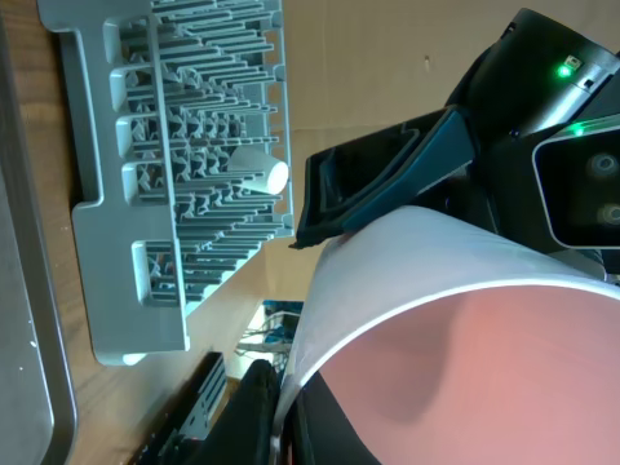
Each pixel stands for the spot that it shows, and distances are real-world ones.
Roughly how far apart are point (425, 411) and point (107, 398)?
0.392 meters

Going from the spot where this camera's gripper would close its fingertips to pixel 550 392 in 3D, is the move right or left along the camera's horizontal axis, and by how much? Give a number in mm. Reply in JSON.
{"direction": "right", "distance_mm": 78}

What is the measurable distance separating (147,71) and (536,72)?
28.9cm

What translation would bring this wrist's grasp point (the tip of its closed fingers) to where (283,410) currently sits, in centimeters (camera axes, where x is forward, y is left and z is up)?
(-2.2, -0.4, 0.3)

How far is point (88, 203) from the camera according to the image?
365mm

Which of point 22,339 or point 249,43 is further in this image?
point 249,43

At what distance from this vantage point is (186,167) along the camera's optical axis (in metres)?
0.557

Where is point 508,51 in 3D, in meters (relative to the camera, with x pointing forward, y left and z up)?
(0.211, -0.096, 0.088)

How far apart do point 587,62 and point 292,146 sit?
0.733 meters

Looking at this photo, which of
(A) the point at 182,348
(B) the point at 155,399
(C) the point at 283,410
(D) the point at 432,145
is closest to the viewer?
(C) the point at 283,410

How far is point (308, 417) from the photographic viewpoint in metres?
0.066

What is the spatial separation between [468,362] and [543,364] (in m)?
0.023

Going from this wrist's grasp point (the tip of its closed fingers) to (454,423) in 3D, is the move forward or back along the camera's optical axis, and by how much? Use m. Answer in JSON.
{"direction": "forward", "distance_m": 0.043}

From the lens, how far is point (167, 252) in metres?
0.373

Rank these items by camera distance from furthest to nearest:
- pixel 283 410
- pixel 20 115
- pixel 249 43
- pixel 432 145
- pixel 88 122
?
pixel 249 43, pixel 88 122, pixel 20 115, pixel 432 145, pixel 283 410

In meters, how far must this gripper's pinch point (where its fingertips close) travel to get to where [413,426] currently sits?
0.065

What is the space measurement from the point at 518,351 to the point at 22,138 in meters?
0.342

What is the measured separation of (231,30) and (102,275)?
0.360 meters

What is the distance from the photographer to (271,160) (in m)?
0.701

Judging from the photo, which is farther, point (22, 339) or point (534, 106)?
point (22, 339)

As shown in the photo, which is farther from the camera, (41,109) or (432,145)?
(41,109)

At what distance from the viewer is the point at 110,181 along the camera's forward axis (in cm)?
35.8

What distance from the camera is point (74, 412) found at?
0.356 meters

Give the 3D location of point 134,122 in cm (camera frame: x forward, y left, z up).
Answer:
(35.3, 15.3, 9.6)

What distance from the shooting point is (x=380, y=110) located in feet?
2.825

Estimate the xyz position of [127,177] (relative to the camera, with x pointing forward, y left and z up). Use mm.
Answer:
(358, 161, 48)

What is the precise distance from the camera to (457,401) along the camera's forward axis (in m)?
0.141
